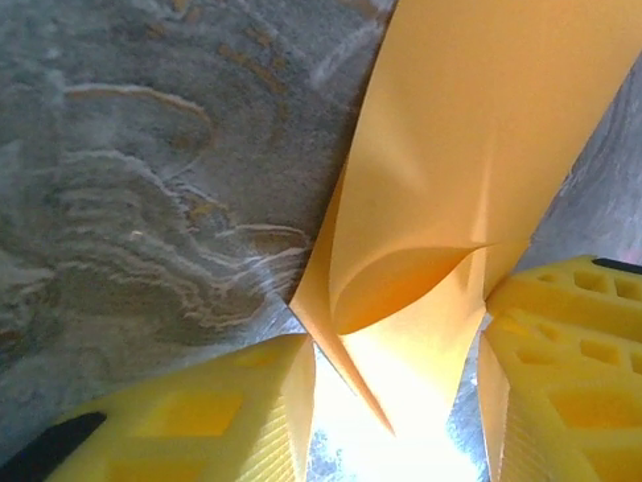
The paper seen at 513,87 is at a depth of 10.5 centimeters.
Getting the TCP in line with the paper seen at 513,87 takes 2.4 centimeters right and 4.1 centimeters up.
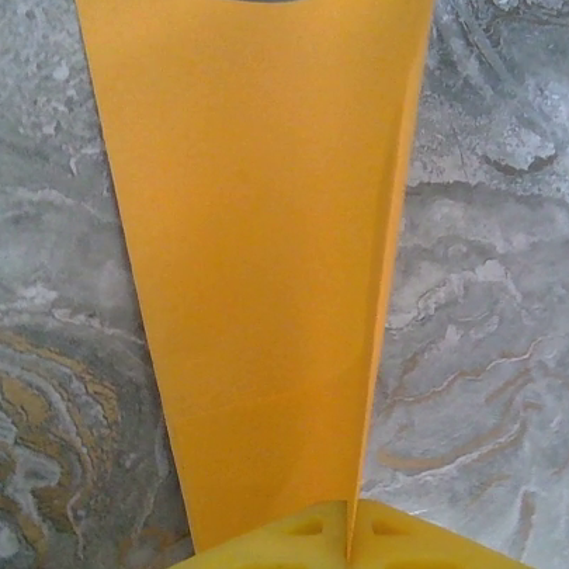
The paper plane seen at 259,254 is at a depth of 12.5 centimeters.
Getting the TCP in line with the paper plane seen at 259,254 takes 1.9 centimeters left and 3.2 centimeters up.
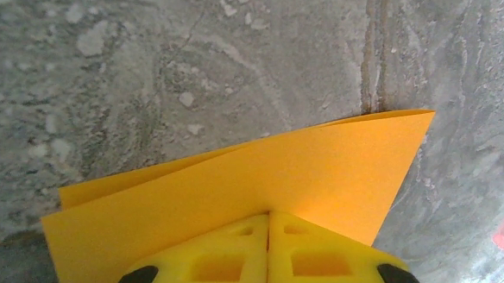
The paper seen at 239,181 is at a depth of 7.6 centimeters.
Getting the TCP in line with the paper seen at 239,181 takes 0.6 centimeters left and 2.3 centimeters up.
